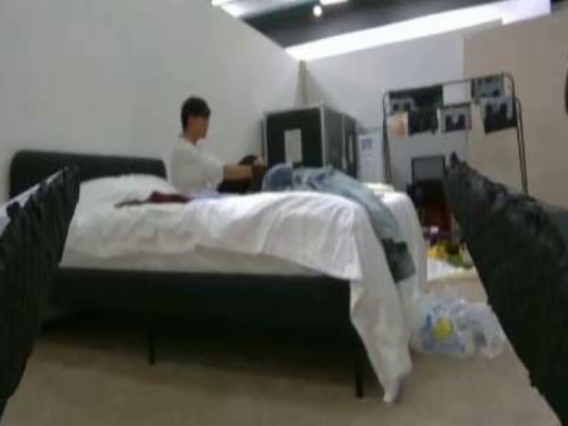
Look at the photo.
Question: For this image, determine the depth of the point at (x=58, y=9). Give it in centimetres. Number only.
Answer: 282.7

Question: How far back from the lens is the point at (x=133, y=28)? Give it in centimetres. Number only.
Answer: 354.5

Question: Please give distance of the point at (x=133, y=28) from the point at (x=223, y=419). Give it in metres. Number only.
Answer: 2.789

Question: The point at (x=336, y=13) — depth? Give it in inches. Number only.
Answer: 338.9

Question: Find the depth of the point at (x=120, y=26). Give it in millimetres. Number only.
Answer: 3399

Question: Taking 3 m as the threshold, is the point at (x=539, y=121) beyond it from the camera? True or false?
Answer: True.

